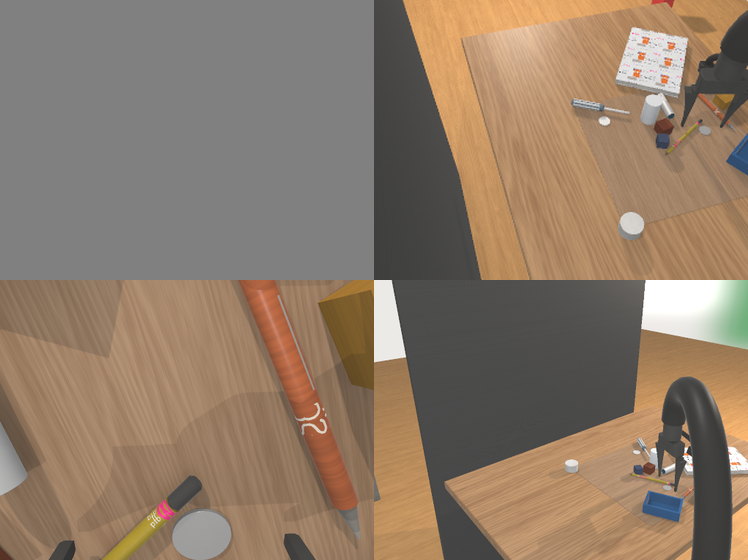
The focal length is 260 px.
Give me the depth of the spot at (x=224, y=295). Measure in m.
0.084m
Of the pen near (x=301, y=393) and the coin near (x=201, y=534), which is a longer way from the camera?
The coin
From the viewpoint of this shot, is the spot at (x=270, y=401) under 0.04m away? (Y/N)
N
i need the depth for the spot at (x=10, y=401)
Measure in m.
0.090m
Need depth of the spot at (x=88, y=532) from the camera. Measure in m.
0.108m
Give the 3D distance separating the coin near (x=201, y=534) and the pen near (x=301, y=393). Measure in m.
0.069m
